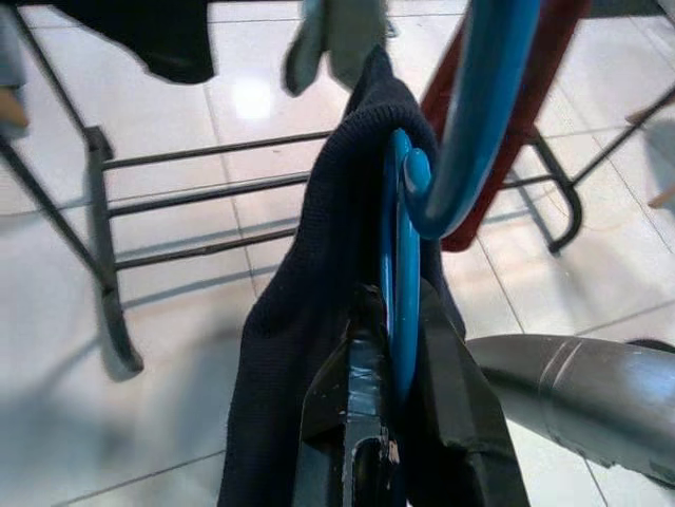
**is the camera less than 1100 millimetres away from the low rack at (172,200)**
yes

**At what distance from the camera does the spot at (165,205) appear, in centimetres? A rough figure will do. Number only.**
80

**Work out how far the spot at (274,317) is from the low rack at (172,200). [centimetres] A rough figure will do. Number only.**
76

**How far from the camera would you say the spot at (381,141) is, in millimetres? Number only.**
97

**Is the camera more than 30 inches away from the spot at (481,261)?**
yes

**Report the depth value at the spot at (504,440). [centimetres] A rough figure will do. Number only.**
6

